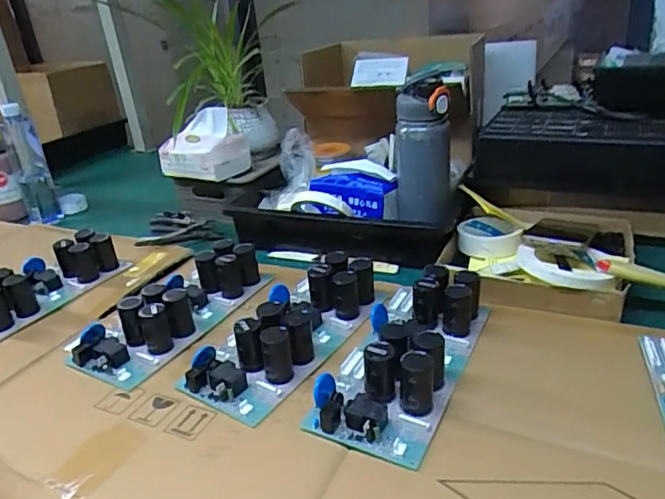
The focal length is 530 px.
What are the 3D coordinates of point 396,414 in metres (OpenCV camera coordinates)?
(0.059, 0.152, 0.487)

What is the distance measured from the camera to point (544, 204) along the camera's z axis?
82.0cm

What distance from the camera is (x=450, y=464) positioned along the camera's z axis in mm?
439

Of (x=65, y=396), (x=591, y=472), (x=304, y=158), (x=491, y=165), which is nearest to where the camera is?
(x=591, y=472)

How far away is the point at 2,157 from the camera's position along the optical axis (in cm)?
106.2

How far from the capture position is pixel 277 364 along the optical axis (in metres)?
0.544

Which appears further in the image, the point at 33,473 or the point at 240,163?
the point at 240,163

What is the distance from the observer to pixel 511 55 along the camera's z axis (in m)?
1.122

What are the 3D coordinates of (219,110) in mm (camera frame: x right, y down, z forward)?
(-200, -246, 941)

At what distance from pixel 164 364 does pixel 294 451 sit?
7.93 inches

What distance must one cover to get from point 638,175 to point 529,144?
0.163 m

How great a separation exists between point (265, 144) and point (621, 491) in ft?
2.749

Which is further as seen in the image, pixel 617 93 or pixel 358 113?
pixel 358 113

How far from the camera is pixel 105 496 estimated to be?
0.438 m

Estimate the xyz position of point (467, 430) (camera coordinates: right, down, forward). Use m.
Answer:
(0.121, 0.162, 0.474)

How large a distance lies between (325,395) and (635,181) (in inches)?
23.34

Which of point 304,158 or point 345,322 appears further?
point 304,158

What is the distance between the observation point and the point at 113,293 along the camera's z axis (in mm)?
747

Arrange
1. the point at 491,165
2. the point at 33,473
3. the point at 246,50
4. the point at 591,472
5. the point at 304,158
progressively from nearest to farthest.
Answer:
the point at 591,472, the point at 33,473, the point at 491,165, the point at 304,158, the point at 246,50

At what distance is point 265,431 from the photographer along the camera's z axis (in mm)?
489

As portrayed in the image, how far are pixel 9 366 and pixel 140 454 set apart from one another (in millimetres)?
265

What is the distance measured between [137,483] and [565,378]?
0.407m

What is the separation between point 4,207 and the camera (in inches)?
43.83
